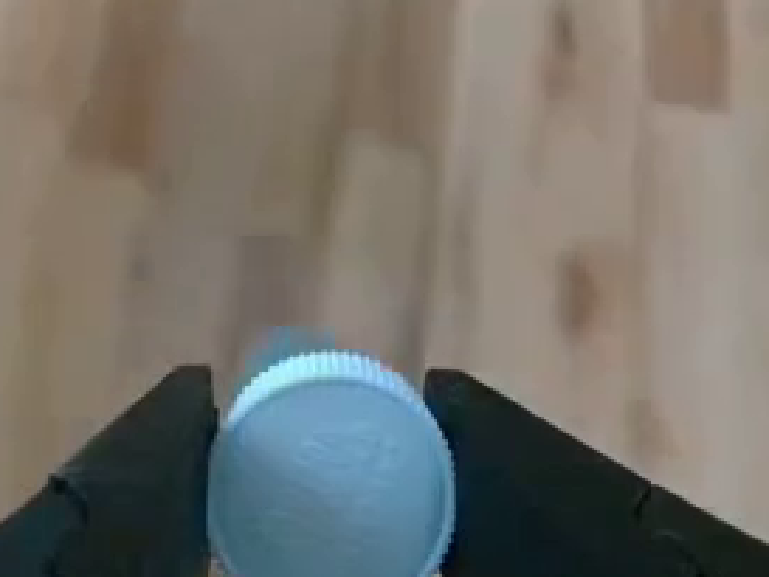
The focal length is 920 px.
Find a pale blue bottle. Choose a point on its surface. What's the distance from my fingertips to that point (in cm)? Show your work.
Where the fingertips would meet: at (336, 415), depth ≈ 11.0 cm
Pale blue bottle: at (328, 488), depth ≈ 8.5 cm
Ahead = object depth − fingertip depth = 8.5 − 11.0 = -2.5 cm
Right of the fingertips ≈ -0.3 cm
Down from the fingertips ≈ 0.3 cm
Straight-line distance = √(ahead² + right² + down²) = √((-2.5)² + (-0.3)² + 0.3²) = 2.5 cm
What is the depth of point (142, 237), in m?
0.399
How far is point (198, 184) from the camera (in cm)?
40.7
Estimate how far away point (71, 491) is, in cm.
7.2
